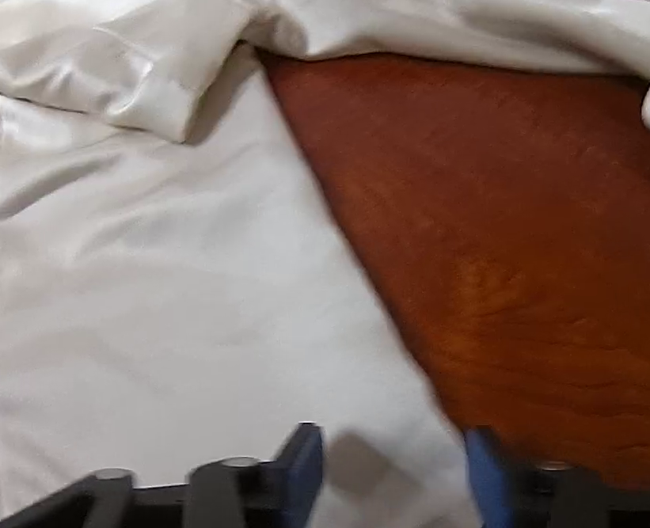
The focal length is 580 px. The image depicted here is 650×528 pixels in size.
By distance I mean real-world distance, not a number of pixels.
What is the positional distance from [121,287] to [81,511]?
0.141 metres

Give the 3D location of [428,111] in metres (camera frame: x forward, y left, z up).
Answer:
(0.246, -0.044, 0.067)

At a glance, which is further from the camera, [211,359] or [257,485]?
[211,359]

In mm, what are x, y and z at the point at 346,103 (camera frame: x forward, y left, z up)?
(248, -8, 70)

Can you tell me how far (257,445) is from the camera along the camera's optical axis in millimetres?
177

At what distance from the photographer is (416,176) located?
9.11 inches

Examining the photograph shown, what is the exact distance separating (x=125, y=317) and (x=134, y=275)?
18 mm

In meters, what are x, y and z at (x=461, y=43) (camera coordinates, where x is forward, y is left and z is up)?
(0.249, -0.061, 0.101)

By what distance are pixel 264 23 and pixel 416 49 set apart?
70 mm

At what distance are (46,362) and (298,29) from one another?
0.175 metres

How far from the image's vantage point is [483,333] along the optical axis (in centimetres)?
20.1

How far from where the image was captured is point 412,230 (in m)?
0.220

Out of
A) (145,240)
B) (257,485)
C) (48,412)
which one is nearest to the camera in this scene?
(257,485)

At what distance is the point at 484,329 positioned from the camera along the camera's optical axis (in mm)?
202

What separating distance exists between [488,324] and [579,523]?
13.8 cm

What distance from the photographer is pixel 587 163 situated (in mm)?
236

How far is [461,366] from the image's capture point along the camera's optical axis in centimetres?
19.5

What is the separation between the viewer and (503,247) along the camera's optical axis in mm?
218

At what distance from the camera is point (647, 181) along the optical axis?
0.764ft

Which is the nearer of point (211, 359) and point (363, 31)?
point (211, 359)

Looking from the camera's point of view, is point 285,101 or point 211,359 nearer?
point 211,359

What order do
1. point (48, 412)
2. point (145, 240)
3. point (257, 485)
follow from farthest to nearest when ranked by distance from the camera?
point (145, 240), point (48, 412), point (257, 485)

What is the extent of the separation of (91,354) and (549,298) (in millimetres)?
170
